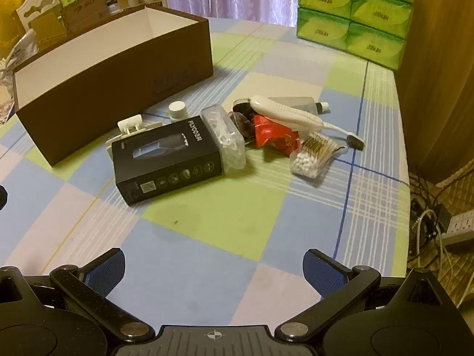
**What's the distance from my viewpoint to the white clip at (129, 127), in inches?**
14.4 in.

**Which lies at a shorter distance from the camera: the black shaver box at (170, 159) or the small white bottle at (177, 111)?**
The black shaver box.

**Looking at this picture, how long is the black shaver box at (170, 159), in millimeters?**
127 mm.

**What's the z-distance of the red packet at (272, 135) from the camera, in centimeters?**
33.8 cm.

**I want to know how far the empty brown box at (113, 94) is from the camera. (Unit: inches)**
15.4 in.

